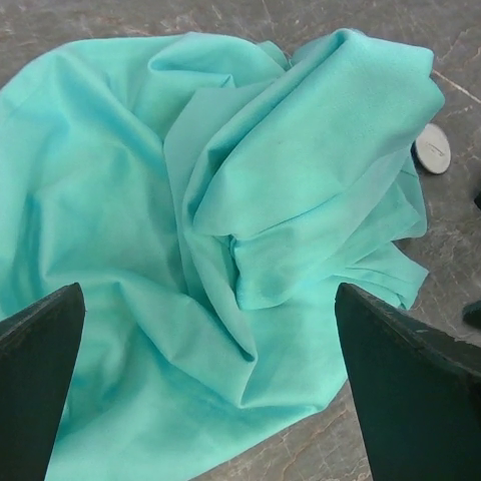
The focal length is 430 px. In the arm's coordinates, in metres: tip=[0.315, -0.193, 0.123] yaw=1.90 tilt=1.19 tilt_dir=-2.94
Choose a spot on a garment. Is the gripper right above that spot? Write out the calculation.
Garment: at (182, 175)
Spot straight below the gripper: (163, 321)
Offset right in the image ≈ 0.007 m
Offset up in the image ≈ 0.080 m
Image right, in the arm's axes = (cos(yaw), sin(yaw)) = (cos(1.90), sin(1.90)) = (-0.323, 0.946)
Image up, in the arm's axes = (-sin(yaw), cos(yaw)) = (-0.946, -0.323)
Move = offset right × image right + offset up × image up = 0.007 × (-0.323, 0.946) + 0.080 × (-0.946, -0.323) = (-0.078, -0.019) m
New position = tip + move = (0.315, -0.193) + (-0.078, -0.019) = (0.237, -0.212) m
Length of the move = √((-0.078)² + (-0.019)²) = 0.080 m
Lined up (within 0.02 m)? 0.080 ≥ 0.02, so no
